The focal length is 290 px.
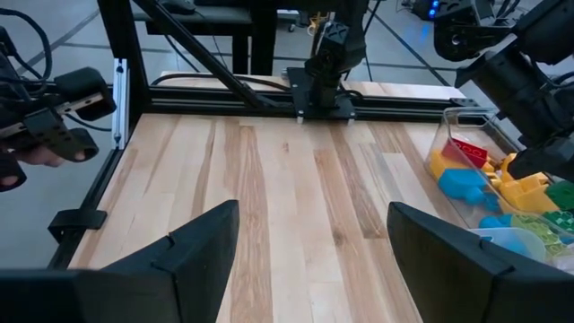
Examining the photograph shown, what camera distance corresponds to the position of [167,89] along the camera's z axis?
0.603m

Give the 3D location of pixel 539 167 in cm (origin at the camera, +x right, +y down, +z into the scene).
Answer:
(27.4, 0.5, 31.4)

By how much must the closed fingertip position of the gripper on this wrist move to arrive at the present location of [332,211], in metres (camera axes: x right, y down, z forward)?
(0.057, 0.054, 0.326)

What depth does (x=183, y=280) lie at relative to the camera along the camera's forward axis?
6.3 centimetres

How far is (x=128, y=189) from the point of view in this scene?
42.3 cm

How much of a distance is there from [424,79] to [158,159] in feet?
9.777

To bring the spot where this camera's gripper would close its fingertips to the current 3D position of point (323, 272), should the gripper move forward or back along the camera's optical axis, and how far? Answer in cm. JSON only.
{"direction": "forward", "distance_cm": 25.2}

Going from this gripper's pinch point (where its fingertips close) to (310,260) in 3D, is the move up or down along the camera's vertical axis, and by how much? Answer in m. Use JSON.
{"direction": "down", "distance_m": 0.106}

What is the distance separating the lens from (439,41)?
15.06 inches

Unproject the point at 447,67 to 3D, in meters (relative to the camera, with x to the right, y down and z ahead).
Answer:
(1.738, -1.031, 3.144)

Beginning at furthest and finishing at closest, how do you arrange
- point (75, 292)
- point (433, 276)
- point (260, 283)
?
point (260, 283) → point (433, 276) → point (75, 292)

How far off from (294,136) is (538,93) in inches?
14.13

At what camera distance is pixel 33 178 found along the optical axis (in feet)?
4.851

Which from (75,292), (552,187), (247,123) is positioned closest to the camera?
(75,292)

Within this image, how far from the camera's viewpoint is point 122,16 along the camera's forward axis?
44.9 cm

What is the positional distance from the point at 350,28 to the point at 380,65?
109.10 inches

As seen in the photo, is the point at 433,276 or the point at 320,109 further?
the point at 320,109

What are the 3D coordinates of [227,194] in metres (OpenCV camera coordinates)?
(-0.089, 0.047, 0.437)

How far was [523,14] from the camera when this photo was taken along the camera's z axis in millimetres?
367

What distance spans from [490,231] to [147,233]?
1.376 ft

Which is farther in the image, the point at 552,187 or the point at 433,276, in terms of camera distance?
the point at 552,187

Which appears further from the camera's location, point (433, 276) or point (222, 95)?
point (222, 95)

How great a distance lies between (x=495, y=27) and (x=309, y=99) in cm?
33.2

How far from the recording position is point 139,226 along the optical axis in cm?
38.1

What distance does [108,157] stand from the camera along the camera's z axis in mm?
468

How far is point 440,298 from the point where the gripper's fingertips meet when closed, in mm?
48

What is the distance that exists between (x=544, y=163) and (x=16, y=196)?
1913mm
